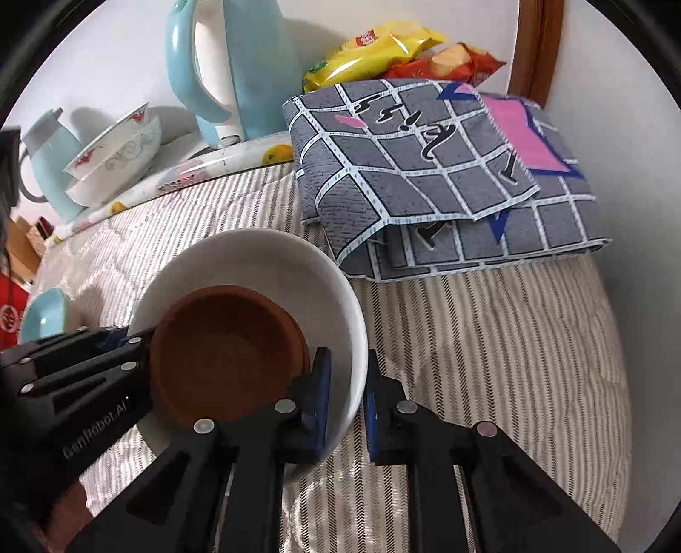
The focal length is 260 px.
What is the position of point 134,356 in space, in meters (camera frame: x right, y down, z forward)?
(-0.093, 0.029, 0.084)

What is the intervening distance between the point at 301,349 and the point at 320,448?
0.173ft

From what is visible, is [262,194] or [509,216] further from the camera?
[262,194]

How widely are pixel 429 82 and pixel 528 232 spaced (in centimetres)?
15.2

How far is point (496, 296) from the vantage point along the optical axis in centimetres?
16.1

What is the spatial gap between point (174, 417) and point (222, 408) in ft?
0.084

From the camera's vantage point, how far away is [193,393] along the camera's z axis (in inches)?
4.07

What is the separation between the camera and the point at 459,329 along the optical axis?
153mm

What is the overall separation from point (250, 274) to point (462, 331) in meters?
0.131

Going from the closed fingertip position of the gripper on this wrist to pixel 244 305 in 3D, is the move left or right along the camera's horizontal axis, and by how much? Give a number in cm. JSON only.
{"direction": "left", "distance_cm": 5.0}

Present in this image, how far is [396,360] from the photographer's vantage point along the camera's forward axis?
0.147 meters

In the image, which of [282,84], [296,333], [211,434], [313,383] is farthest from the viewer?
[282,84]

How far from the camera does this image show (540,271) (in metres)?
0.167

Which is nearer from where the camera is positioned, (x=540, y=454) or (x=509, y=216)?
(x=540, y=454)

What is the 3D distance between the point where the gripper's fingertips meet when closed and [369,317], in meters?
0.039

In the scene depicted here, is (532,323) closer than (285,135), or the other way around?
(532,323)

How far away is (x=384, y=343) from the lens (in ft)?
0.500

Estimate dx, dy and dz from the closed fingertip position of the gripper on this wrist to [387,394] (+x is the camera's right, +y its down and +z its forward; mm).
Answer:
(13, 0, -43)

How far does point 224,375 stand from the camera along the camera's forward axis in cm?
11.4

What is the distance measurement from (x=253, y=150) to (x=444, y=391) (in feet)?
0.860

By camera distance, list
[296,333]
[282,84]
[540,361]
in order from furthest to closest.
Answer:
1. [282,84]
2. [540,361]
3. [296,333]

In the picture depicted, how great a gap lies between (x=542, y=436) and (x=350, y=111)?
277 millimetres

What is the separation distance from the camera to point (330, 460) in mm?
122

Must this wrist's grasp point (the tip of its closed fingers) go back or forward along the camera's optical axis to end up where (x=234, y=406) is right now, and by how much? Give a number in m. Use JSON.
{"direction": "back", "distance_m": 0.022}

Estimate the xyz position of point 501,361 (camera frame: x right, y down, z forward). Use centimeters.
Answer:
(9.7, 4.5, 14.0)

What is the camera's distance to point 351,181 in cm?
13.4

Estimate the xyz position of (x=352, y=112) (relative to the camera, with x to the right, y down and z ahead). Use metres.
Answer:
(0.005, -0.146, 0.178)
